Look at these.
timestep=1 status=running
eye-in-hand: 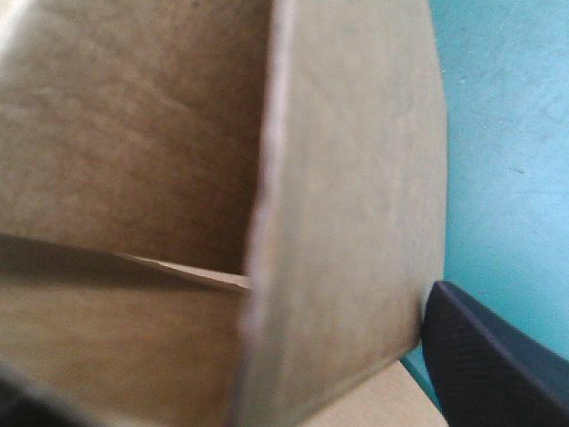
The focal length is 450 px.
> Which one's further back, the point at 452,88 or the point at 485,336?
The point at 452,88
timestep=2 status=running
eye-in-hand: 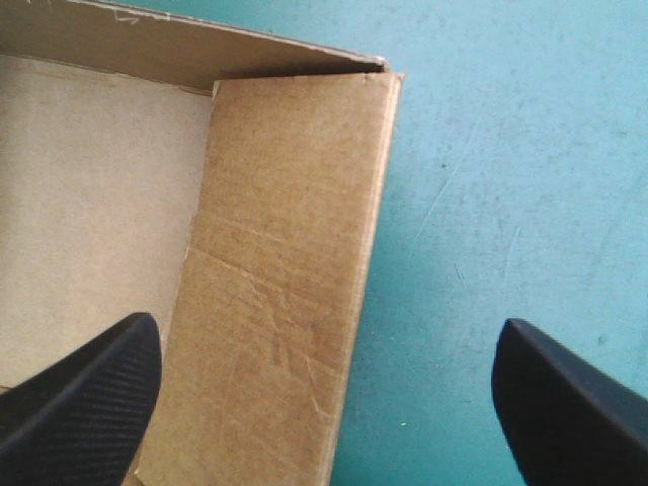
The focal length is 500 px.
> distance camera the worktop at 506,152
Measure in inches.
10.0 inches
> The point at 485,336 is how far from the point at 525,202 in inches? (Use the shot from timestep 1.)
5.0 inches
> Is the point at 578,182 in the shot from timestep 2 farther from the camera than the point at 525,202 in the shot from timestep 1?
Yes
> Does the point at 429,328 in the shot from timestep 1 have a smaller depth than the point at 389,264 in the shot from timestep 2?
Yes
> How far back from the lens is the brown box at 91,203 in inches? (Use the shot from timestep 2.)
10.7 inches
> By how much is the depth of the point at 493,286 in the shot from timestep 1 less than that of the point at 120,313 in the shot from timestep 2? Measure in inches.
2.8 inches
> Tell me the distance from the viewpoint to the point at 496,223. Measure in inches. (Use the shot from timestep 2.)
10.0 inches
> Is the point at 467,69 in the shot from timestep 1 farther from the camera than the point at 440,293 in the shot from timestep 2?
No
